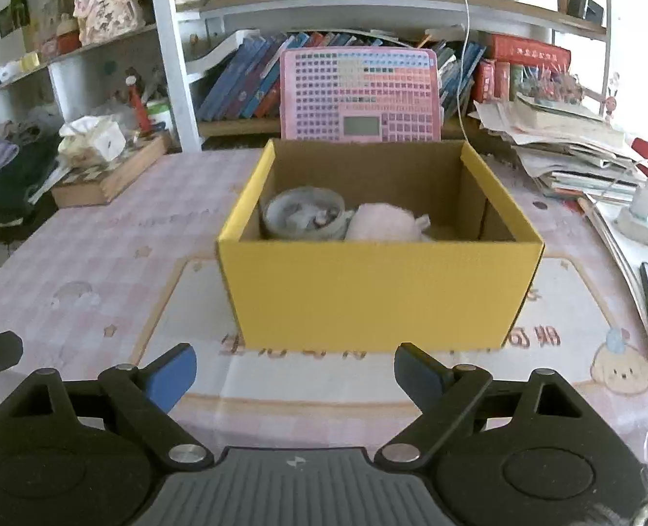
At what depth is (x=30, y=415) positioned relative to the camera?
0.056 meters

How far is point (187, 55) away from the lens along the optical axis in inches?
27.76

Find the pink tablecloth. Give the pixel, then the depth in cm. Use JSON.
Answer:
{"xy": [77, 254], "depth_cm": 45.1}

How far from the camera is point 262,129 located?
73.7 centimetres

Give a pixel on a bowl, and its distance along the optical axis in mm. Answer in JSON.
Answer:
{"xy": [306, 216], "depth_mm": 363}

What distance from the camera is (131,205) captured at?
1.848ft

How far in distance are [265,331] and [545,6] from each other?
0.780 metres

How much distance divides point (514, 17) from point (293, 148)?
0.606m

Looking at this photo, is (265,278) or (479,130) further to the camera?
(479,130)

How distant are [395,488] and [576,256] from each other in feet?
1.625

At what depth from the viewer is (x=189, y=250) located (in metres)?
0.448

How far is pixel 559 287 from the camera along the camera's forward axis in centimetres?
36.7

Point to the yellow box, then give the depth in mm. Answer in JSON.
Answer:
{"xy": [379, 293], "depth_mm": 276}

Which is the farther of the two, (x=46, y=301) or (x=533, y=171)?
(x=533, y=171)

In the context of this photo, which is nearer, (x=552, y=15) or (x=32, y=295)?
(x=32, y=295)

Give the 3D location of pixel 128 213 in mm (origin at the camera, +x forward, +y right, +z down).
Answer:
(539, -324, -84)

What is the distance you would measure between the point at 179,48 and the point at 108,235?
419mm

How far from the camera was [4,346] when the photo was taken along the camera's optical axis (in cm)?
12.5

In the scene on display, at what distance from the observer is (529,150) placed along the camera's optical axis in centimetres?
53.6

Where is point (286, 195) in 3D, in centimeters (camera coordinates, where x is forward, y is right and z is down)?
(39.1, -4.1, -7.4)
